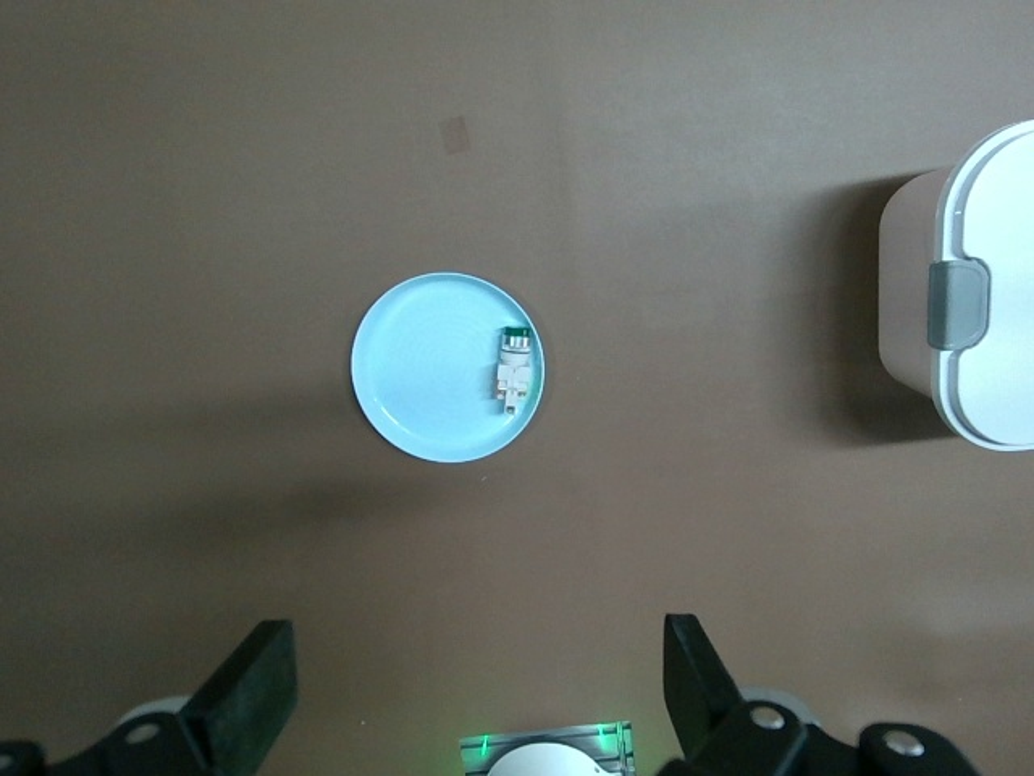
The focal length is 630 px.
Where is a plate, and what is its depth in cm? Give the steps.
Pixel: (425, 348)
Endpoints: (351, 367), (543, 367)
Apparent size = 543 - 351 = 192 px
Real size ≈ 18.6 cm
Depth = focal length * real size / apparent size = 630 * 18.6 / 192 = 61.0 cm
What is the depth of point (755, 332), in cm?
60.5
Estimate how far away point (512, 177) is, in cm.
57.5
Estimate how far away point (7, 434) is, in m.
0.633
